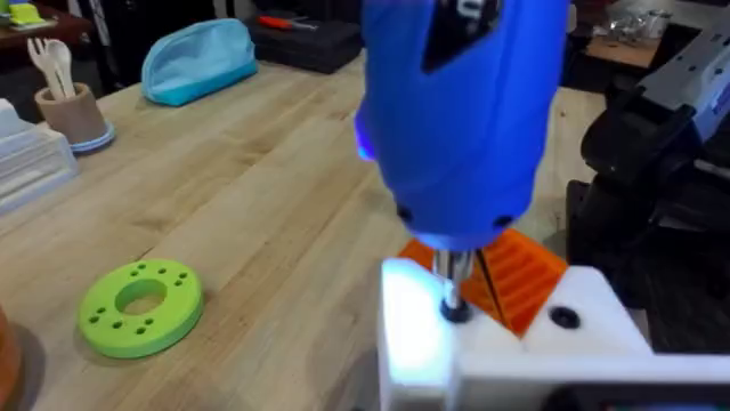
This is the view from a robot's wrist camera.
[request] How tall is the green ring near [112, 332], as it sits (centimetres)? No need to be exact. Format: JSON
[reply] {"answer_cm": 2}
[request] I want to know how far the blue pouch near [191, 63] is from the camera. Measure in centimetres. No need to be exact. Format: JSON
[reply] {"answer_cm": 66}
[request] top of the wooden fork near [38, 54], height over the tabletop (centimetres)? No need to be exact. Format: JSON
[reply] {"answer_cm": 11}
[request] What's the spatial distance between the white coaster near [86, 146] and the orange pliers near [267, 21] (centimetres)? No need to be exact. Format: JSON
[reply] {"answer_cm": 44}
